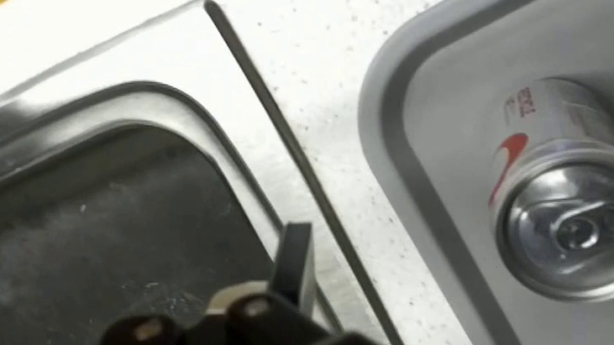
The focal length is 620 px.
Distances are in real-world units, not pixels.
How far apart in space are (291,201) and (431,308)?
97 mm

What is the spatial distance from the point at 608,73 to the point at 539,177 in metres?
0.113

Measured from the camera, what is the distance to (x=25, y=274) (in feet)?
1.304

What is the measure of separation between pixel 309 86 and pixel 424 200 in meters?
0.080

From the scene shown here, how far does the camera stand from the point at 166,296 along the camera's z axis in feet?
1.232

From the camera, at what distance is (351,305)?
0.345 m

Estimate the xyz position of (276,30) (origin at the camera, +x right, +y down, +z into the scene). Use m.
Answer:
(-0.014, -0.068, 0.300)

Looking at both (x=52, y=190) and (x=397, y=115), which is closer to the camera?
(x=397, y=115)

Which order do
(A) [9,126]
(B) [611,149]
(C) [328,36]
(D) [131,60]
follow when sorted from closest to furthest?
(B) [611,149]
(C) [328,36]
(D) [131,60]
(A) [9,126]

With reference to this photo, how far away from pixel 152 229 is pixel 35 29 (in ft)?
0.397

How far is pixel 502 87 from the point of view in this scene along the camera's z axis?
0.282 m

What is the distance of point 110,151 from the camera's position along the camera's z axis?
1.134ft

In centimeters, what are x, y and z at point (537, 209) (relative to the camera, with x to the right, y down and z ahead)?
(7.4, 1.2, 19.0)

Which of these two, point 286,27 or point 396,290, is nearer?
point 286,27

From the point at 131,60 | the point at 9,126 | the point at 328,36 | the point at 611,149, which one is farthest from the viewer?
the point at 9,126

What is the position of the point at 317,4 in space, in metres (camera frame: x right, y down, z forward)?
(0.005, -0.079, 0.291)

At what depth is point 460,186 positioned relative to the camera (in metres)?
0.304

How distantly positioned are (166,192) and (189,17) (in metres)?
0.098

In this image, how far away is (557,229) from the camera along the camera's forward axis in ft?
0.624

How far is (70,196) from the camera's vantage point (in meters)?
0.366

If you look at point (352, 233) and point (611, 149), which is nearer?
point (611, 149)

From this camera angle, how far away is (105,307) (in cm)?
39.1

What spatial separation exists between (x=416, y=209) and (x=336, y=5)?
0.347ft
